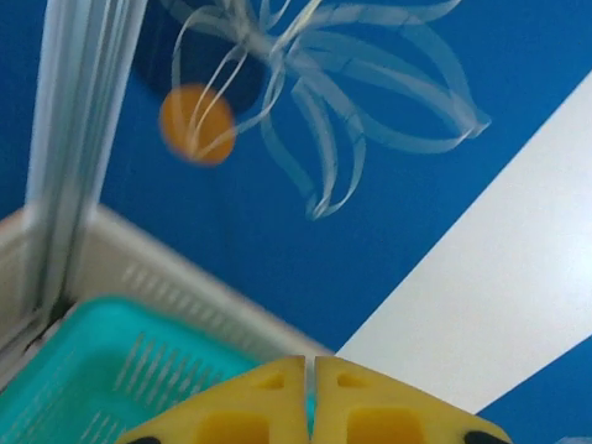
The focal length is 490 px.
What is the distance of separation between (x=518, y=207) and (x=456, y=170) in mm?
45

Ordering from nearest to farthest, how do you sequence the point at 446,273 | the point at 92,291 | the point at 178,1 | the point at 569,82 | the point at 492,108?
the point at 569,82
the point at 492,108
the point at 178,1
the point at 446,273
the point at 92,291

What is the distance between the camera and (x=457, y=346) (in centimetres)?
37.8

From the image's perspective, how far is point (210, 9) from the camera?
0.990 feet

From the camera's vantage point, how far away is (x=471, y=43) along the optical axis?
25.9 cm

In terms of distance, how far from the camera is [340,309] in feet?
1.32

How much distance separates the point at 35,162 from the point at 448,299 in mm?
332

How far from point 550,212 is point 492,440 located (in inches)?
10.50

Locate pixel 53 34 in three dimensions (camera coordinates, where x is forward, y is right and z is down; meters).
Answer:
(0.306, -0.155, -0.120)

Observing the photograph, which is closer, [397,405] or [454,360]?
[397,405]

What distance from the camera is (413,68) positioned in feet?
0.91

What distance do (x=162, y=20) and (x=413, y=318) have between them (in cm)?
28.2

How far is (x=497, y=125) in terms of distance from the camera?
0.28 m

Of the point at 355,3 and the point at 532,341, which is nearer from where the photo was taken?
the point at 355,3

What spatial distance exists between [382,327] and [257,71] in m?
0.22

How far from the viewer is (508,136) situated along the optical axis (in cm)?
27.9

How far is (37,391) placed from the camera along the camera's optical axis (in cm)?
34.7

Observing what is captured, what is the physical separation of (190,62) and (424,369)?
30.1cm

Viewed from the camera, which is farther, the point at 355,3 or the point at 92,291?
the point at 92,291

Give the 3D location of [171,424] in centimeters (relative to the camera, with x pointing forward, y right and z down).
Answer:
(7.0, -1.8, 2.9)

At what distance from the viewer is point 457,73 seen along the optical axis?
0.27 metres

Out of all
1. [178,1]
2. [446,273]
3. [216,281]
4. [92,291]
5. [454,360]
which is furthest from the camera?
[92,291]

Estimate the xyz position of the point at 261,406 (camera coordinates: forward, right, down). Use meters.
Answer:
(0.074, -0.005, 0.028)
